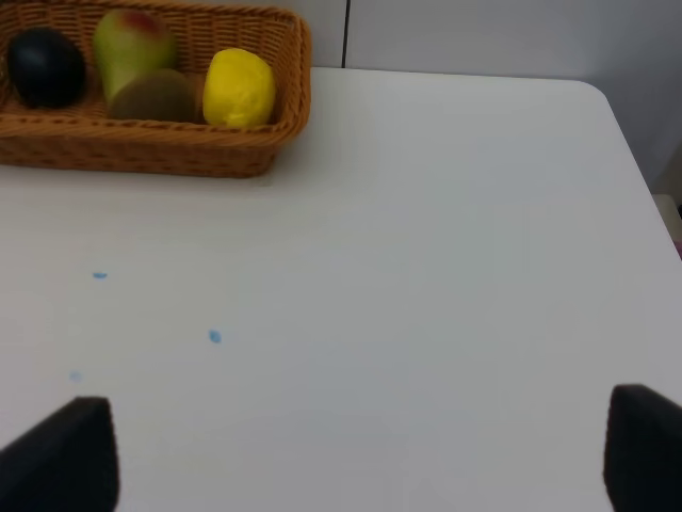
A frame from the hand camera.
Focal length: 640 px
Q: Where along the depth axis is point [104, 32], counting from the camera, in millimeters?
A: I'd estimate 549 mm.
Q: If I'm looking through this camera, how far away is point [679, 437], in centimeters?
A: That's 9.6 cm.
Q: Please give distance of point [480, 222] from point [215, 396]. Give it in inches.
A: Approximately 10.3 in.
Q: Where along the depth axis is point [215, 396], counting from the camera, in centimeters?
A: It's 41.2 cm away.
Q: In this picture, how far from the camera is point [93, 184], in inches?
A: It's about 21.0 in away.
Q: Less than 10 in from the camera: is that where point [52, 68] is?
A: No
